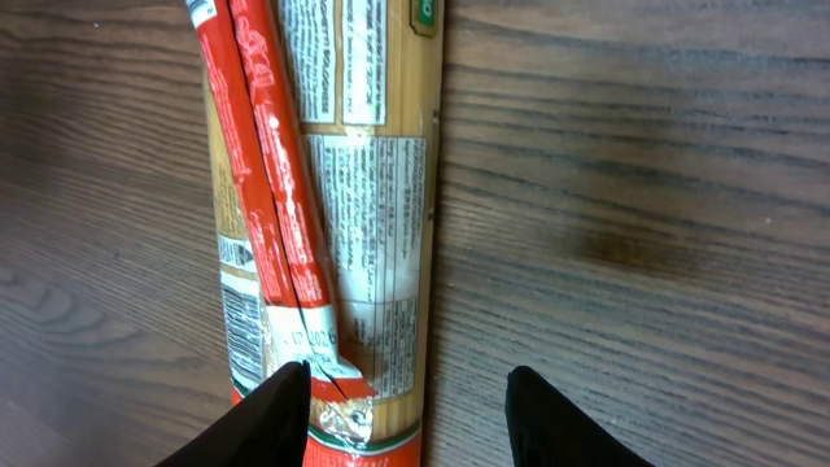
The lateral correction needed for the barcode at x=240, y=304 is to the left.
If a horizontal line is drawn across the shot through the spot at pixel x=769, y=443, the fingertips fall above it.
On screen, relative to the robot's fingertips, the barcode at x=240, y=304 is higher.
